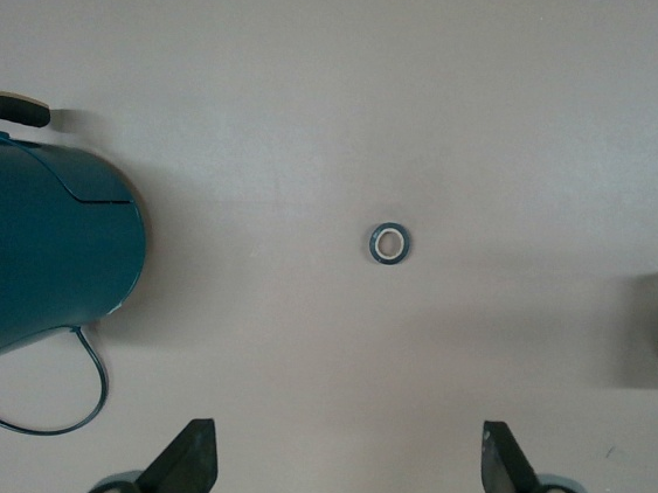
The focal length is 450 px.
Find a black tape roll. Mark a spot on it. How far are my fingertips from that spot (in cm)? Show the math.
Where the fingertips would meet: at (349, 450), depth ~ 16.4 cm
Black tape roll: at (386, 228), depth ~ 58.6 cm
Forward = object depth - fingertip depth = 58.6 - 16.4 = 42.2 cm
Right of the fingertips ~ 2.1 cm
Down from the fingertips ~ -12.8 cm
Straight-line distance = sqrt(forward**2 + right**2 + down**2) = sqrt(42.2**2 + 2.1**2 + (-12.8)**2) = 44.1 cm
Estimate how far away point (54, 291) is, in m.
0.42
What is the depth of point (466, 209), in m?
0.59
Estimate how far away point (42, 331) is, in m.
0.45
